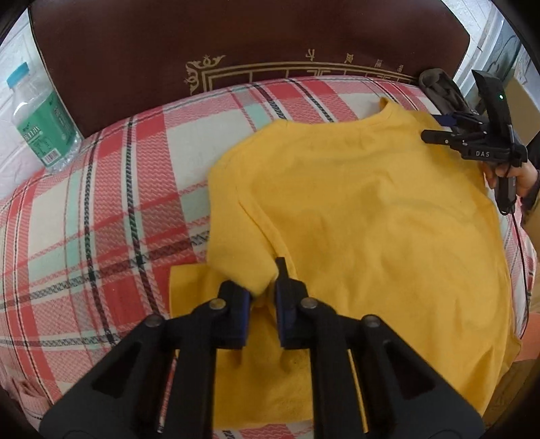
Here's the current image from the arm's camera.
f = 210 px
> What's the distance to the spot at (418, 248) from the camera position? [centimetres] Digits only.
13.2
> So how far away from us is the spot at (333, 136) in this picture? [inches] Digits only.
6.8
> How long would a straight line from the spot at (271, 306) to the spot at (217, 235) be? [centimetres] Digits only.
5.2
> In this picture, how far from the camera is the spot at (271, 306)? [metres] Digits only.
0.110
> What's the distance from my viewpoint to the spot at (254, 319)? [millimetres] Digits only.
111
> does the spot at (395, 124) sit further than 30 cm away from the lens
no
